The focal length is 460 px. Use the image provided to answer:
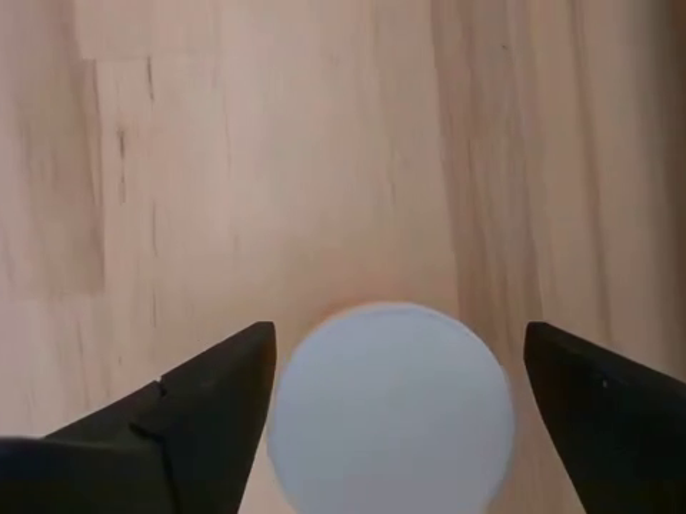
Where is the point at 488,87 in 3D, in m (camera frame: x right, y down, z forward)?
(0.049, -0.057, 0.153)

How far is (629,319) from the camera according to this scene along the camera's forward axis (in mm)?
152

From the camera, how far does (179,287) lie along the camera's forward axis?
0.147 m

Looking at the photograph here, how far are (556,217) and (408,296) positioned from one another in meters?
0.057

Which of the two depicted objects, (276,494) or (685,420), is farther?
(276,494)

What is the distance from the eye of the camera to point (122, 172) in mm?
148

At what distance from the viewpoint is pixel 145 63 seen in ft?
0.490

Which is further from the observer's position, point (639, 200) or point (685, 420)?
point (639, 200)

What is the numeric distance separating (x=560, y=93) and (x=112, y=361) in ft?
0.557

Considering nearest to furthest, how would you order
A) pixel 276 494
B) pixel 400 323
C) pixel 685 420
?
1. pixel 685 420
2. pixel 400 323
3. pixel 276 494

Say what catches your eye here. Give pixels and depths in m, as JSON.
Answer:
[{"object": "white cap", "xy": [389, 400], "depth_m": 0.080}]

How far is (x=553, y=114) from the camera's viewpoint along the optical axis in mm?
154

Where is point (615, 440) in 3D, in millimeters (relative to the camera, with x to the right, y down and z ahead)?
(45, 30, 73)

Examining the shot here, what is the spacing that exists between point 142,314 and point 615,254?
0.511 ft

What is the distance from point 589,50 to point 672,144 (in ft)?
0.143

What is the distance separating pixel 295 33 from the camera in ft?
0.497

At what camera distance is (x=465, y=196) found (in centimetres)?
15.2

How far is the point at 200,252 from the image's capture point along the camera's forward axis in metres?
0.148
